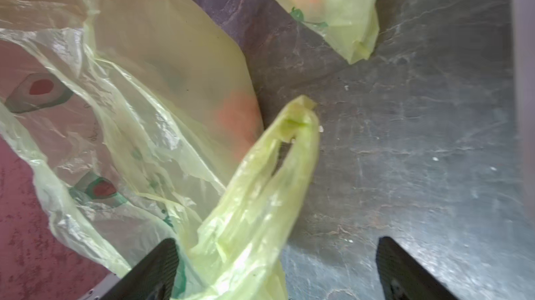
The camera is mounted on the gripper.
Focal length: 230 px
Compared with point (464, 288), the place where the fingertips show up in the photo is higher.
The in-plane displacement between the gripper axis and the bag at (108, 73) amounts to 0.134 meters left and 0.041 meters up.
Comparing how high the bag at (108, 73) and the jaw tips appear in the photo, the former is higher.
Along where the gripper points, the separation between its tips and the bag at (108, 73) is 0.115 meters.
